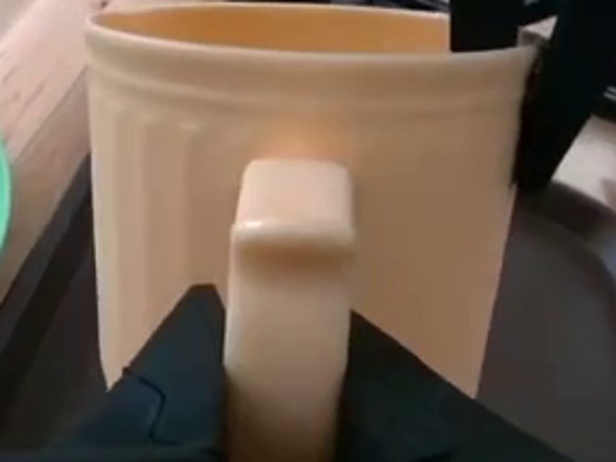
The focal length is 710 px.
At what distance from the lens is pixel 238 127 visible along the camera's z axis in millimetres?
106

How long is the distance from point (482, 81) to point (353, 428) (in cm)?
6.1

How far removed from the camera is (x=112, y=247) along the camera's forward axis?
0.415 feet

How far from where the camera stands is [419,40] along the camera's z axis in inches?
6.72

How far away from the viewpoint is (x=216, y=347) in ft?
0.27

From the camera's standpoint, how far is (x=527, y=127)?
12.6 cm

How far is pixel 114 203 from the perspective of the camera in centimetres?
12.2

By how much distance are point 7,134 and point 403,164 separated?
34.3 centimetres

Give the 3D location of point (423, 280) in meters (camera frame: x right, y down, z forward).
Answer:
(0.019, 0.008, 0.122)

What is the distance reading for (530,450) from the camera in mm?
66

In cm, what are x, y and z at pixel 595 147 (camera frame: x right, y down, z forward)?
(23.4, -7.0, 61.5)

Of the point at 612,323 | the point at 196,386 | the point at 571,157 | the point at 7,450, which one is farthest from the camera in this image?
the point at 571,157

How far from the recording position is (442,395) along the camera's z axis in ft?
0.24

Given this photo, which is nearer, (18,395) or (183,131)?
(183,131)

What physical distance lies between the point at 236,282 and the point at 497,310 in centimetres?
37.4

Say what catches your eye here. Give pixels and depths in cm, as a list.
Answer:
- mug [308,221]: 8.1 cm

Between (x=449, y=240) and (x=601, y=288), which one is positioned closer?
(x=449, y=240)

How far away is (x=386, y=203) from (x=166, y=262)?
0.04 m
